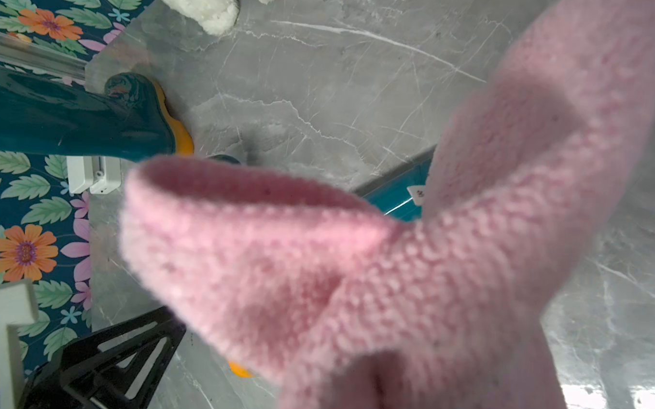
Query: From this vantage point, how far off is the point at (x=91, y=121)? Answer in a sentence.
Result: The z-distance from the camera to the point at (x=91, y=121) is 446 mm.
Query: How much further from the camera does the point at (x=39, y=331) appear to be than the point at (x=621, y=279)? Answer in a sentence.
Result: The extra depth of the point at (x=39, y=331) over the point at (x=621, y=279) is 542 mm.
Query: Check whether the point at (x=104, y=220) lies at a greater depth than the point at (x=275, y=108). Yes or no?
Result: Yes
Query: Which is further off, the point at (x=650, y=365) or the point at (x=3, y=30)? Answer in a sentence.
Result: Out of the point at (x=650, y=365) and the point at (x=3, y=30), the one further from the camera is the point at (x=3, y=30).
